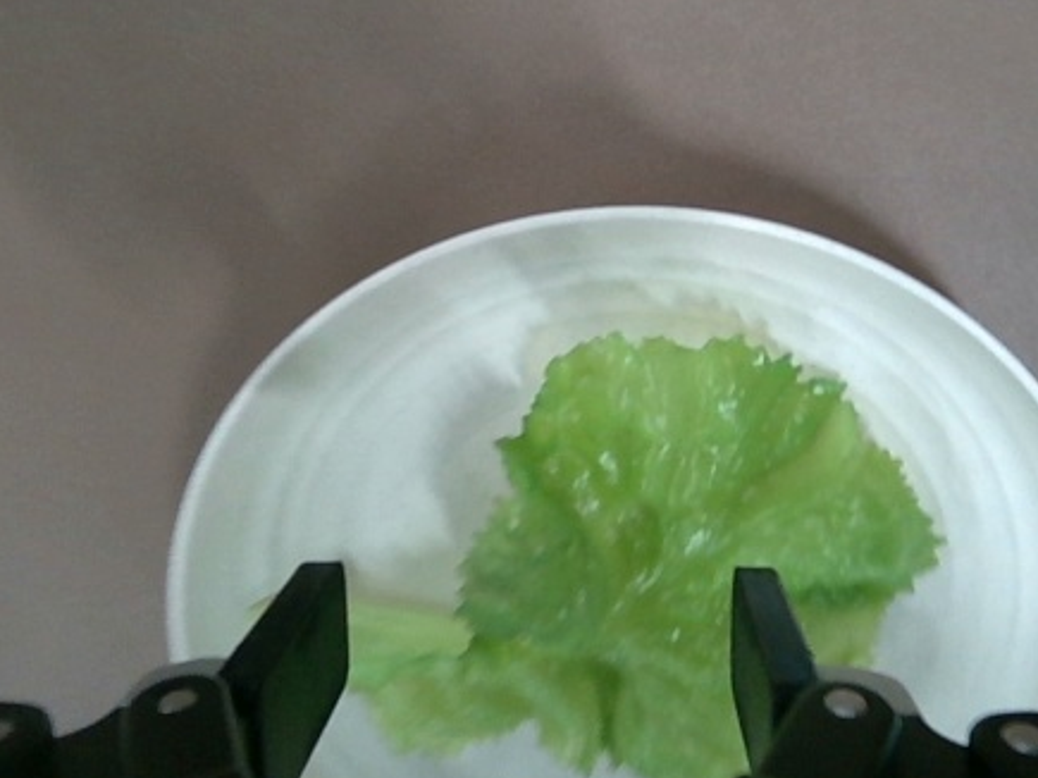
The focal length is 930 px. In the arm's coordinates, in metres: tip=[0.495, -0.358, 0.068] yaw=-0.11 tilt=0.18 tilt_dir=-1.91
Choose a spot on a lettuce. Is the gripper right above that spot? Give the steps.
Lettuce: at (669, 464)
Going straight down, the gripper lands at: (559, 496)
Gap right in the picture: about 0.025 m
Gap up in the picture: about 0.008 m
Picture right, in the arm's axes = (cos(yaw), sin(yaw)) = (cos(-0.11), sin(-0.11)) = (0.994, -0.110)
Picture up, in the arm's axes = (-sin(yaw), cos(yaw)) = (0.110, 0.994)
Move = gap right * picture right + gap up * picture up = 0.025 * (0.994, -0.110) + 0.008 * (0.110, 0.994) = (0.026, 0.005) m
Target = tip + move = (0.495, -0.358) + (0.026, 0.005) = (0.521, -0.353) m
Length of the move = sqrt(0.026^2 + 0.005^2) = 0.026 m
Lined up (within 0.02 m)? 0.026 >= 0.02, so no
